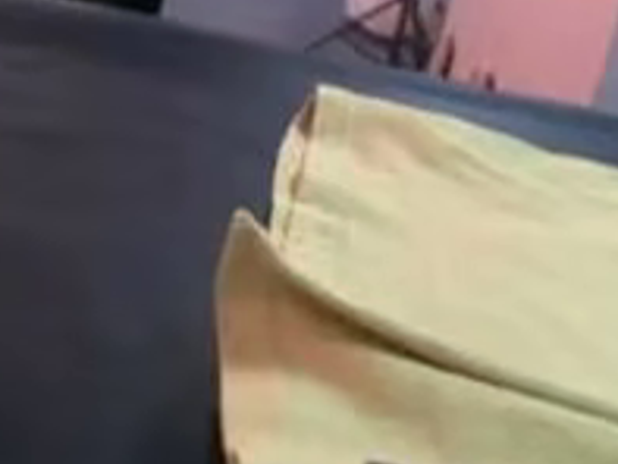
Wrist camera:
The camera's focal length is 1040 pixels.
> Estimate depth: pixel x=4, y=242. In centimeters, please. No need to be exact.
34 centimeters
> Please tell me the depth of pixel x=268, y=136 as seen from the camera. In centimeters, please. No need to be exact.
47 centimeters
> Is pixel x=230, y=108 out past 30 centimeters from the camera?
Yes
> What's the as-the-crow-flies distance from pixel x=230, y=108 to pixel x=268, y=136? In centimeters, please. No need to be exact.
3 centimeters
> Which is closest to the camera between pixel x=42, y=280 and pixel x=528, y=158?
Pixel x=42, y=280
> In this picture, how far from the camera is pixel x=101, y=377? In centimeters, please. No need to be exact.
28 centimeters
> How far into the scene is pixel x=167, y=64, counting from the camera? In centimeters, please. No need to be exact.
54 centimeters
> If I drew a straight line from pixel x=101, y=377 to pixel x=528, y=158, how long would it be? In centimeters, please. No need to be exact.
28 centimeters
